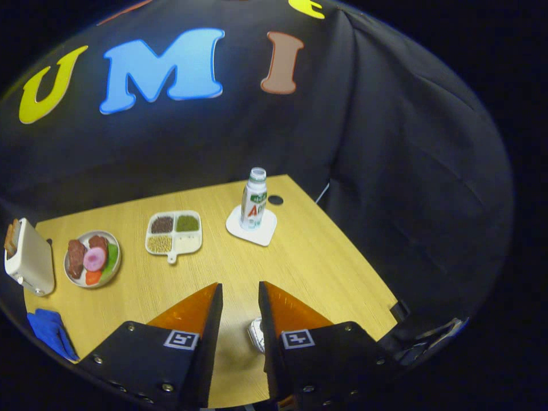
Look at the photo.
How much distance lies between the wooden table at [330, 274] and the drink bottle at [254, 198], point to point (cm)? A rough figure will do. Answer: about 31 centimeters
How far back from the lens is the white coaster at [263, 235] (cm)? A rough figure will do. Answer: about 53 centimeters
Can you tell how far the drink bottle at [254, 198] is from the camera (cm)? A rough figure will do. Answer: about 47 centimeters
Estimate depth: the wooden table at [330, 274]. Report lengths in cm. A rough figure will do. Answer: about 46 centimeters
